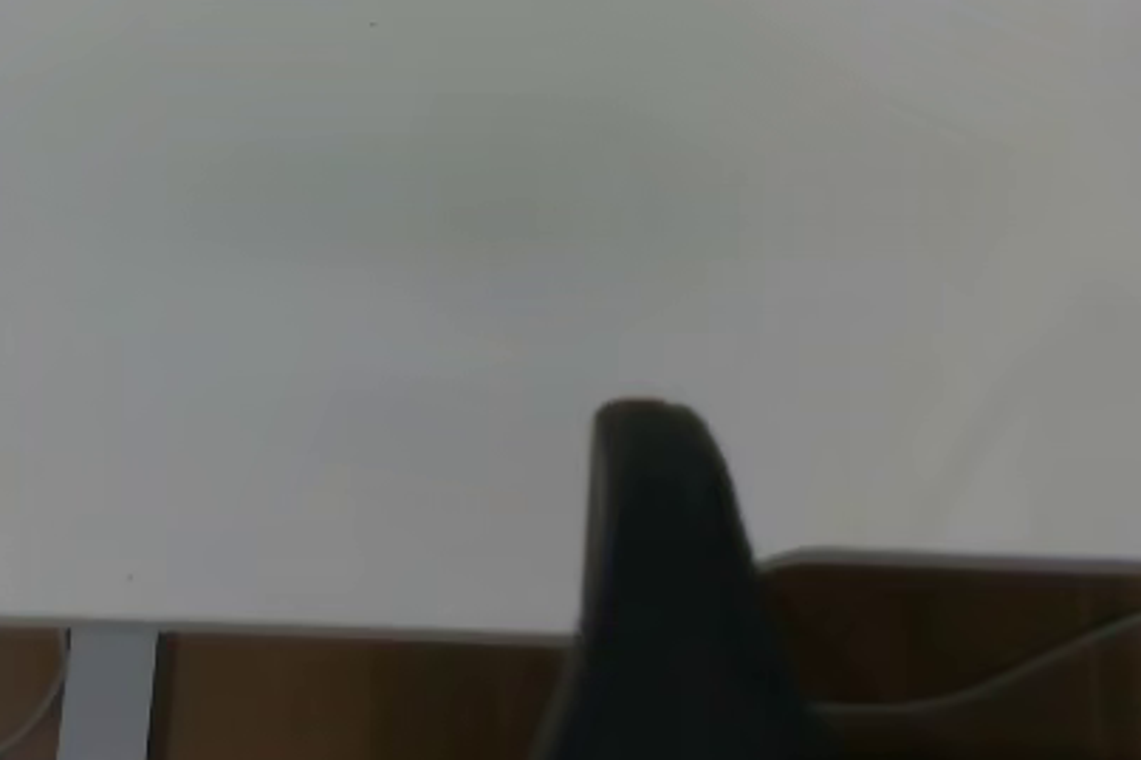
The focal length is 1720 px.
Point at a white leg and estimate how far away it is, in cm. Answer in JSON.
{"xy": [105, 721], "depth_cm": 133.2}
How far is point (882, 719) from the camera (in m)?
1.292
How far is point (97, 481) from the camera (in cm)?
47.9
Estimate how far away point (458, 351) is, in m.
0.489
